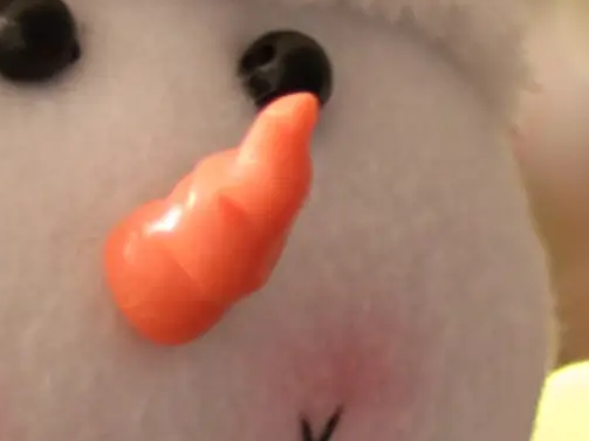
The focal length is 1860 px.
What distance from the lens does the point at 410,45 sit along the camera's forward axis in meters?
0.26

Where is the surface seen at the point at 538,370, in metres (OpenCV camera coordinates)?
(0.03, 0.02, 0.26)

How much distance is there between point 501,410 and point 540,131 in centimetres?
46

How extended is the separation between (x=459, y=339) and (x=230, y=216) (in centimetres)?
5

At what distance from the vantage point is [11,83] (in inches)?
9.0

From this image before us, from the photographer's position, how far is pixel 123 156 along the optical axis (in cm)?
23

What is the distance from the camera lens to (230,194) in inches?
8.2

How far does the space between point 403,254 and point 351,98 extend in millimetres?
22

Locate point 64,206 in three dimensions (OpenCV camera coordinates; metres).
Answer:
(-0.03, 0.00, 0.22)

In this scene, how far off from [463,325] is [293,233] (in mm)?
29

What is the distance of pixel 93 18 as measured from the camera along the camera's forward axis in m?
0.23

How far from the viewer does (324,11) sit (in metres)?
0.25

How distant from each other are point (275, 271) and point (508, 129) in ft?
0.23

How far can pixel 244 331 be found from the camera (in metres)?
0.23

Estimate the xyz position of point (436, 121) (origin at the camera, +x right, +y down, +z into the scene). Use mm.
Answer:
(19, -14, 253)

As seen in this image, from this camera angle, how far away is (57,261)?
0.22 m

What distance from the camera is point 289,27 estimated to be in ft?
0.80

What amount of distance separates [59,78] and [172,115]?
0.05 feet
